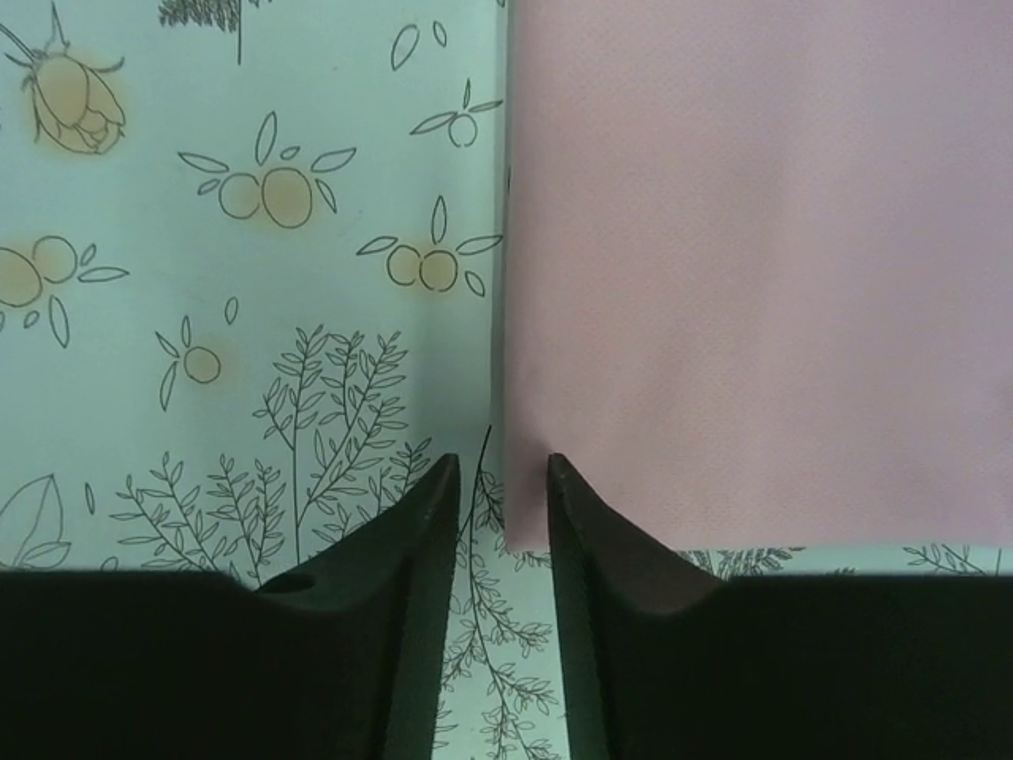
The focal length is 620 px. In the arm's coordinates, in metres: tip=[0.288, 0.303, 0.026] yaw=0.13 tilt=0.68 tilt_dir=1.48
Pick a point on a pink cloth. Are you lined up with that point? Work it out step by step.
Pink cloth: at (762, 252)
Spot straight below the gripper: (495, 454)
Gap right in the image ≈ 0.067 m
Gap up in the image ≈ 0.051 m
Image right, in the arm's axes = (cos(yaw), sin(yaw)) = (cos(0.13), sin(0.13)) = (0.992, 0.130)
Image up, in the arm's axes = (-sin(yaw), cos(yaw)) = (-0.130, 0.992)
Move = gap right · image right + gap up · image up = 0.067 · (0.992, 0.130) + 0.051 · (-0.130, 0.992) = (0.060, 0.059) m
Goal = tip + move = (0.288, 0.303) + (0.060, 0.059) = (0.348, 0.362) m
Length of the move = √(0.060² + 0.059²) = 0.084 m
Lined up (within 0.02 m)? 0.084 ≥ 0.02, so no
